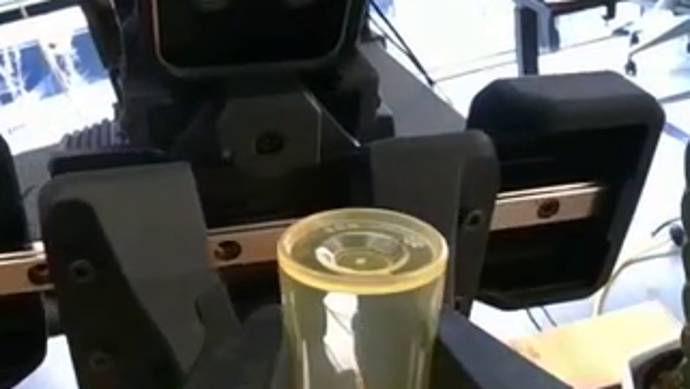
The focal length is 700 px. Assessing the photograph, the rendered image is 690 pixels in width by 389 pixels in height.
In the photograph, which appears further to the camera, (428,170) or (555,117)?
(555,117)

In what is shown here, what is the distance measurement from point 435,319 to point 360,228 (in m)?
0.018

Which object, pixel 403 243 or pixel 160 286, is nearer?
pixel 403 243

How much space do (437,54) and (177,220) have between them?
362.6cm

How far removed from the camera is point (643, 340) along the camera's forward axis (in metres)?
0.715

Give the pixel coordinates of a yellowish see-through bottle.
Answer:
[357, 364]

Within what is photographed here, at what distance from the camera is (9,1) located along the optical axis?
3188 mm

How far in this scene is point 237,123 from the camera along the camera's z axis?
0.142 meters

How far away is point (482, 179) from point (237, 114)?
0.055m

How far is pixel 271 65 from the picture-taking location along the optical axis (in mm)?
147

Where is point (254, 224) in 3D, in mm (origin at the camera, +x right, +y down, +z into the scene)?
(-20, 7, 150)

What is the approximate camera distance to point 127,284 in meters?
0.129

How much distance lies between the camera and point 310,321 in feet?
0.296

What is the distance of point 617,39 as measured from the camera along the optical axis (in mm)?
3595

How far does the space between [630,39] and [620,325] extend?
125.29 inches

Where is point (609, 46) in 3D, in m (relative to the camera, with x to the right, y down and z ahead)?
(1.299, -0.731, 3.569)

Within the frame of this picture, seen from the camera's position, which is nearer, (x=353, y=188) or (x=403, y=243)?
(x=403, y=243)

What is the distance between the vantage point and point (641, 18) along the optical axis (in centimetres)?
360.8
